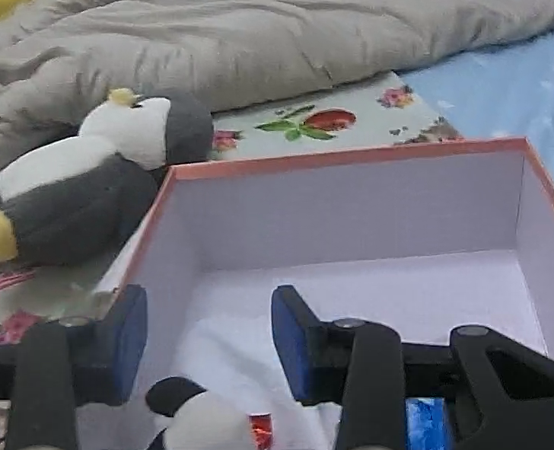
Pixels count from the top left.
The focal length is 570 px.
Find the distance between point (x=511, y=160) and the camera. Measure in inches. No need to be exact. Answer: 17 inches
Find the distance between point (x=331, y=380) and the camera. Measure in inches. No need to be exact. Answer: 4 inches
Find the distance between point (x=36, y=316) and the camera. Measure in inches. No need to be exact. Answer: 20 inches
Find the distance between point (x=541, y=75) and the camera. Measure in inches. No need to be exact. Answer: 30 inches
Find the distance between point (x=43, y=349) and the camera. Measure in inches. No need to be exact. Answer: 3 inches
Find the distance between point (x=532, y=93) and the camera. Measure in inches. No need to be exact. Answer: 28 inches
